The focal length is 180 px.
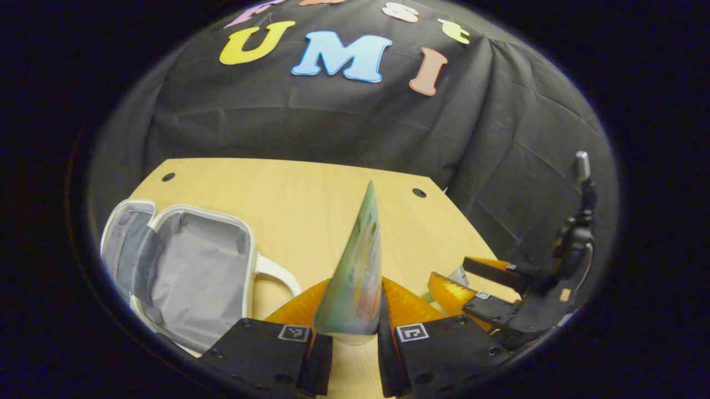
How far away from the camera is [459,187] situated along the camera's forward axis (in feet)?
3.349

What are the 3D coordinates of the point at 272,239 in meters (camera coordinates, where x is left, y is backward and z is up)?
(0.179, -0.349, -0.085)

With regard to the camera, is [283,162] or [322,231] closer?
[322,231]

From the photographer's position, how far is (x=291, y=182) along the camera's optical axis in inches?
21.23

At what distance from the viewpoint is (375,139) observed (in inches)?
33.91

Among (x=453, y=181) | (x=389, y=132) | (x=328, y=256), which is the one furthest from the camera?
(x=453, y=181)

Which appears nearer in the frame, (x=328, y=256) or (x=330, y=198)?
(x=328, y=256)

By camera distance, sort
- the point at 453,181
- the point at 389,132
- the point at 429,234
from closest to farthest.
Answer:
the point at 429,234, the point at 389,132, the point at 453,181

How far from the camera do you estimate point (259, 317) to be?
197mm

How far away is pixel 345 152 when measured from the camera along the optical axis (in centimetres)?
88.6

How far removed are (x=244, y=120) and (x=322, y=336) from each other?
0.954m

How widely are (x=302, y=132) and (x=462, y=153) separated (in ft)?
3.253

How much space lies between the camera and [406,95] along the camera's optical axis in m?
0.707

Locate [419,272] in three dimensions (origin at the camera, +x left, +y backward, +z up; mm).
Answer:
(-149, -364, -179)

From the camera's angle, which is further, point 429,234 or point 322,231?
point 429,234

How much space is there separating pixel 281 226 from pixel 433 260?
15.27 inches

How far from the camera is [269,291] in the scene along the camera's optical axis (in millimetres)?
245

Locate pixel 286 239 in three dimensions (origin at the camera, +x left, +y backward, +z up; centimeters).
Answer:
(14.9, -35.9, -8.6)

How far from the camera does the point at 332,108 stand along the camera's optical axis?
71.4 cm

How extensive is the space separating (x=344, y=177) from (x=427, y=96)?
0.682m

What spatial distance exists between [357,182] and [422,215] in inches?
10.56

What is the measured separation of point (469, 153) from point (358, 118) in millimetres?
726

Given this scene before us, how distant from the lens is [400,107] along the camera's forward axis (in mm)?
750
